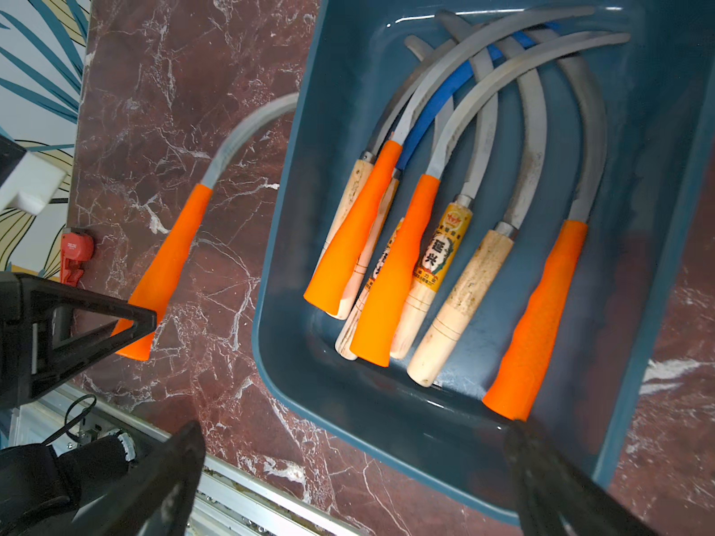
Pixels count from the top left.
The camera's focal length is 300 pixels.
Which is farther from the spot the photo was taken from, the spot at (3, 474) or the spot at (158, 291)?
spot at (3, 474)
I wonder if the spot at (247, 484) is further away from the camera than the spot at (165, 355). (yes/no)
no
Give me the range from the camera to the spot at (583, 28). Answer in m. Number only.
0.232
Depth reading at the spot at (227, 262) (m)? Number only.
0.360
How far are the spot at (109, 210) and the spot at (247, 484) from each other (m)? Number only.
0.414
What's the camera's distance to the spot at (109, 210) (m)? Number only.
0.449
